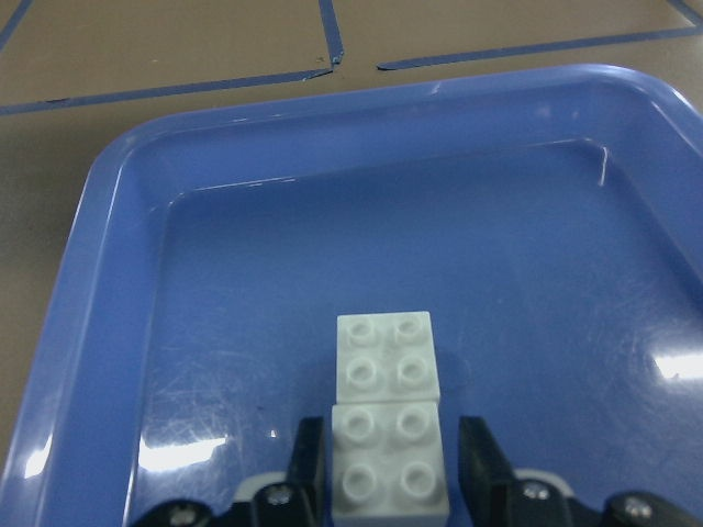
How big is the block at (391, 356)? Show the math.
Physical span ≈ 3.2 cm
Edge pixels: (337, 358), (434, 356)
Span in pixels = √((434 − 337)² + (358 − 356)²) = 97 px
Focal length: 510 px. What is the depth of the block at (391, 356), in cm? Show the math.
Distance = focal length × physical span / span in pixels = 510 × 3.2 / 97 = 16.8 cm
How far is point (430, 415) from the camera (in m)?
0.148
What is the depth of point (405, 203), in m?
0.242
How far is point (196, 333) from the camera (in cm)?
20.3
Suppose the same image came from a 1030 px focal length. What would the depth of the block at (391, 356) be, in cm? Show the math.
Distance = focal length × physical span / span in pixels = 1030 × 3.2 / 97 = 34.0 cm
